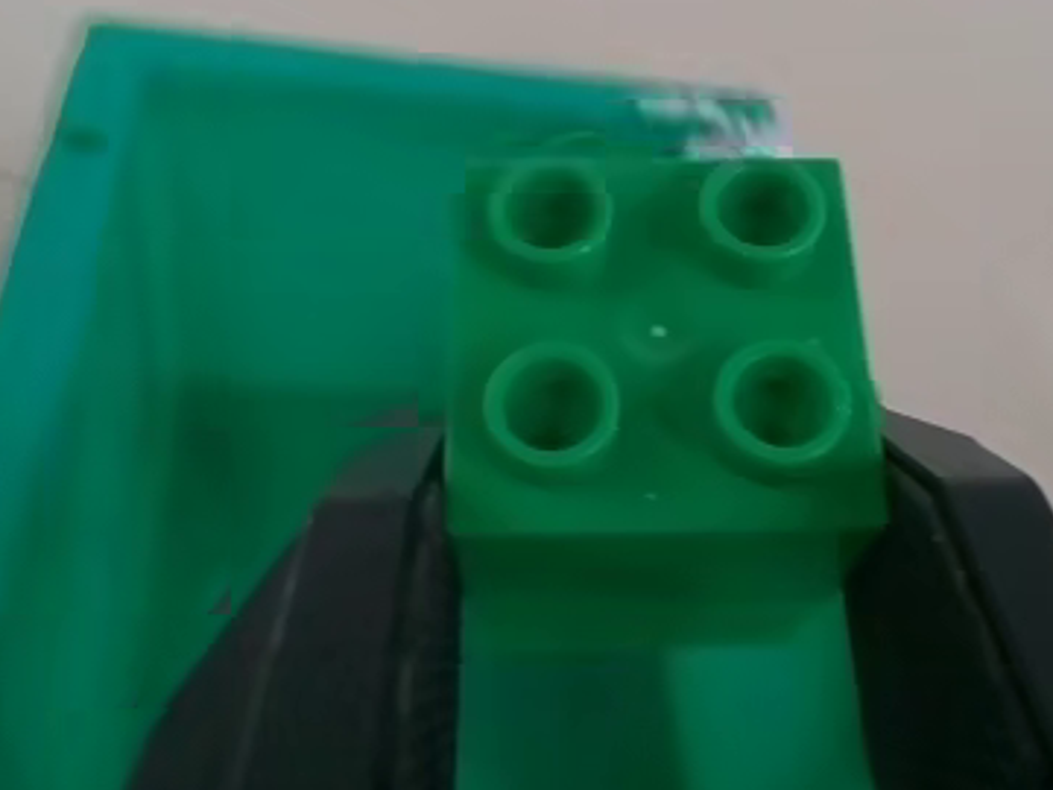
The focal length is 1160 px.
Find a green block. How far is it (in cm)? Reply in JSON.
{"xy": [668, 481], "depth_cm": 8.1}
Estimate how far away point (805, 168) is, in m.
0.091
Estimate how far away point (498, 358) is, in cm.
8.6
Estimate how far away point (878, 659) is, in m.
0.080
